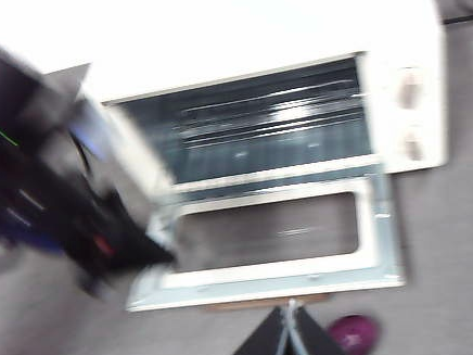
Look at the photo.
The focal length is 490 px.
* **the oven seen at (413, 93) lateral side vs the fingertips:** right
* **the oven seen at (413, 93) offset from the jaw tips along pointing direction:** 368 millimeters
